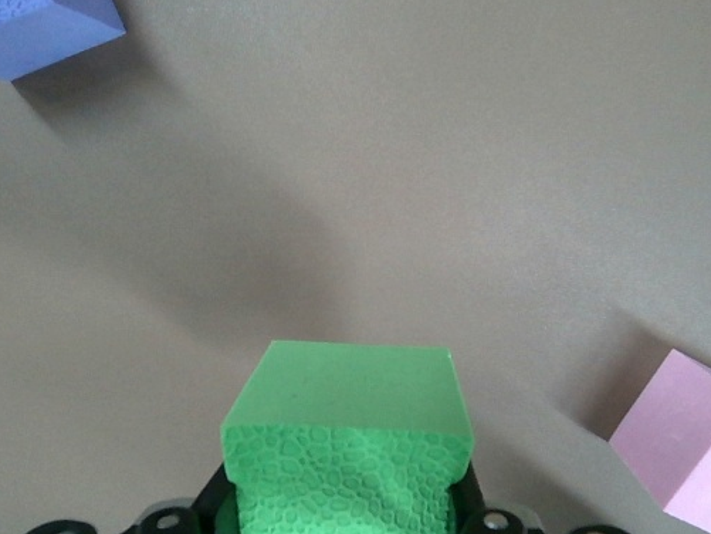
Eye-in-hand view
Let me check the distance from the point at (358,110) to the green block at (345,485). ~18.1 cm.
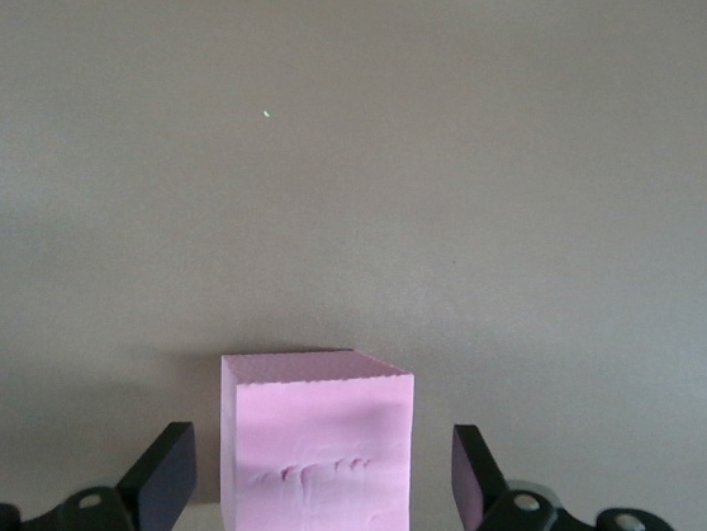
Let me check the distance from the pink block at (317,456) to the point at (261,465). ~1.8 cm.
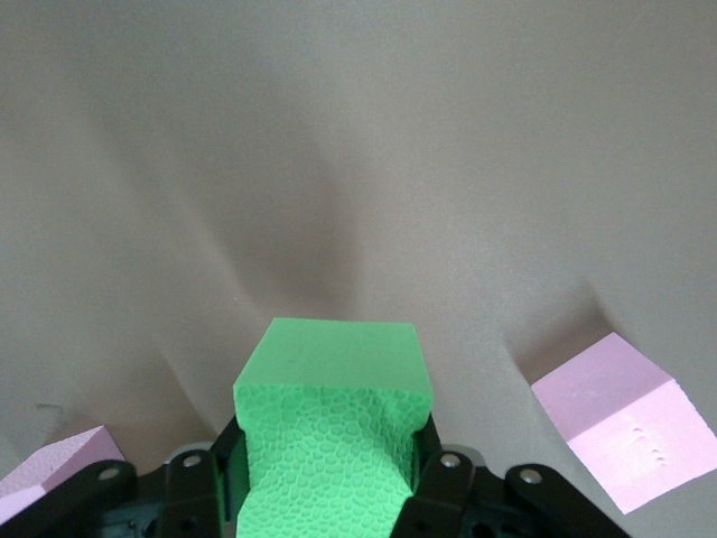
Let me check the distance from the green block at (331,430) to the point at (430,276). ~15.7 cm.
